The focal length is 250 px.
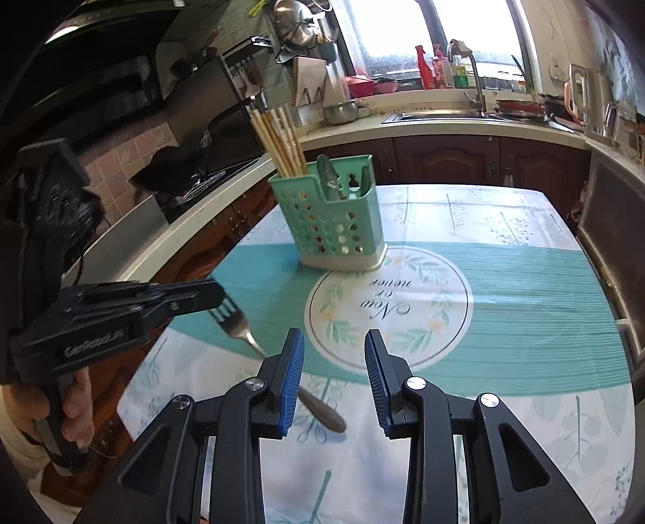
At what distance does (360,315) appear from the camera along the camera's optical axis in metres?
0.367

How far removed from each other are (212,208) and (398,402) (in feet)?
2.315

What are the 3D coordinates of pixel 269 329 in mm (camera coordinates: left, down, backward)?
(100, 89, -386)

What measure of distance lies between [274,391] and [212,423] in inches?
1.03

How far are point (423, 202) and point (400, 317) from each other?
34.1 cm

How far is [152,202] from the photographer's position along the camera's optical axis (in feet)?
1.704

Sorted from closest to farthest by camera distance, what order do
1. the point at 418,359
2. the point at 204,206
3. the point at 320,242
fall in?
the point at 418,359 → the point at 320,242 → the point at 204,206

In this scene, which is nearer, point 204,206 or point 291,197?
point 291,197

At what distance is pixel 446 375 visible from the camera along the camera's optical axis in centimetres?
26.1

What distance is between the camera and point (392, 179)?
1071 mm

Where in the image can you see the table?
(523, 305)

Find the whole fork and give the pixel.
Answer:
(241,334)

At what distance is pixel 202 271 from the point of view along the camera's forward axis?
0.636 m

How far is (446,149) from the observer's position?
88.0 centimetres

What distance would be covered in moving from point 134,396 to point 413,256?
600mm

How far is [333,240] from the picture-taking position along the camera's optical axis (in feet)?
1.279

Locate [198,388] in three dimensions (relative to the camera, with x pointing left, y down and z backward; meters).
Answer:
(0.205, 0.175, -0.313)

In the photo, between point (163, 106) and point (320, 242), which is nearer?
point (320, 242)

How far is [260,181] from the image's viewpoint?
0.805m
